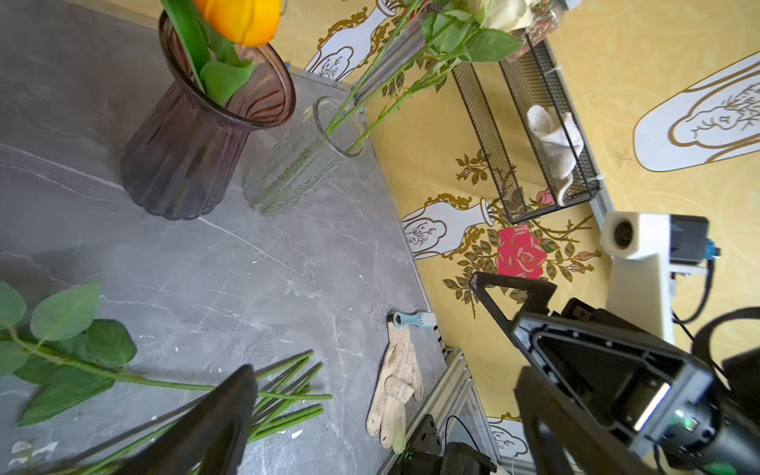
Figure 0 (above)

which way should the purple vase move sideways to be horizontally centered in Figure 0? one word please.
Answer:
right
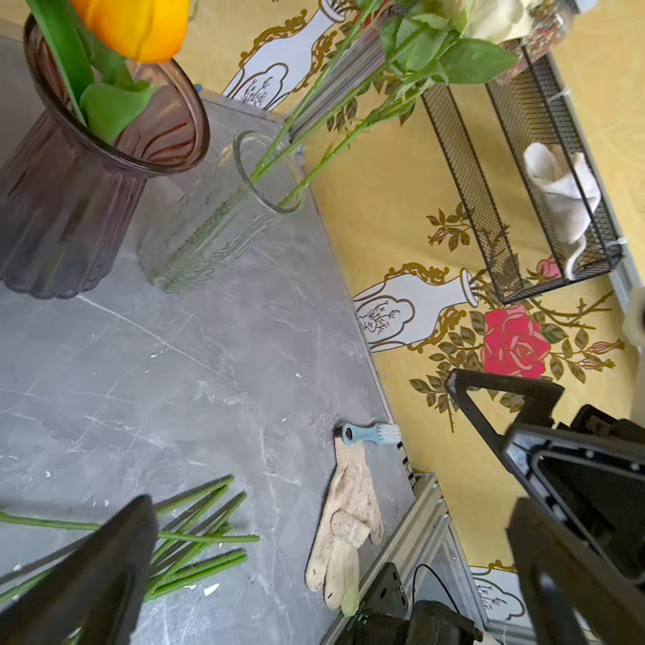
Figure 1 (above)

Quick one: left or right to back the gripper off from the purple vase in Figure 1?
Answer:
right
